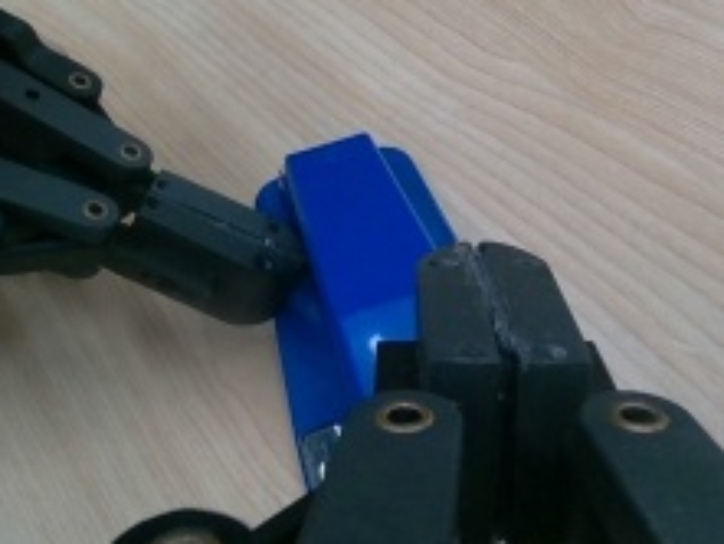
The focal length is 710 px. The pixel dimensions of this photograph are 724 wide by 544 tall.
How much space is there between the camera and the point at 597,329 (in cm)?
17.8

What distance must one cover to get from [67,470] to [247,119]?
12.5 centimetres

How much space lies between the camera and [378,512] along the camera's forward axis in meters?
0.06

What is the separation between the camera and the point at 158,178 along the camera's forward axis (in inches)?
6.45

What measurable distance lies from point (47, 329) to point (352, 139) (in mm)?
102

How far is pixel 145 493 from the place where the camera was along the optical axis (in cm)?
17.3

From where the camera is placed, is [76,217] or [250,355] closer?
[76,217]

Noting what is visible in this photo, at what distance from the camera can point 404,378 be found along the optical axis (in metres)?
0.08

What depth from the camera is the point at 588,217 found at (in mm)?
200

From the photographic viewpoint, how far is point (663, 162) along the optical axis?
208mm

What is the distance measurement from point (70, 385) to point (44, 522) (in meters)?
0.04

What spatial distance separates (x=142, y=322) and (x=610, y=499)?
163 mm

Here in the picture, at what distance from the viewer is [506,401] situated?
0.254 ft

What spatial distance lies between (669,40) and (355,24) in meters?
0.12

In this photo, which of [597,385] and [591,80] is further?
[591,80]

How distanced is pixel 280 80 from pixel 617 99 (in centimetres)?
11.7

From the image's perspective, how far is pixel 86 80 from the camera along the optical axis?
0.562 ft

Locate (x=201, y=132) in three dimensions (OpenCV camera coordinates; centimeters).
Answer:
(-5.4, -4.7, 24.7)

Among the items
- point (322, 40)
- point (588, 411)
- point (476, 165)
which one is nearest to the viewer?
point (588, 411)

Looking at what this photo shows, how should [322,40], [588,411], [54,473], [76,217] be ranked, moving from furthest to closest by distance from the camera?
1. [322,40]
2. [54,473]
3. [76,217]
4. [588,411]

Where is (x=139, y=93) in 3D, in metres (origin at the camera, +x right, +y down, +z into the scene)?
(-0.080, -0.065, 0.265)

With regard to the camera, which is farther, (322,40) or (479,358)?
(322,40)

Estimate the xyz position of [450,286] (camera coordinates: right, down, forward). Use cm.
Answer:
(1.2, 0.2, 9.1)
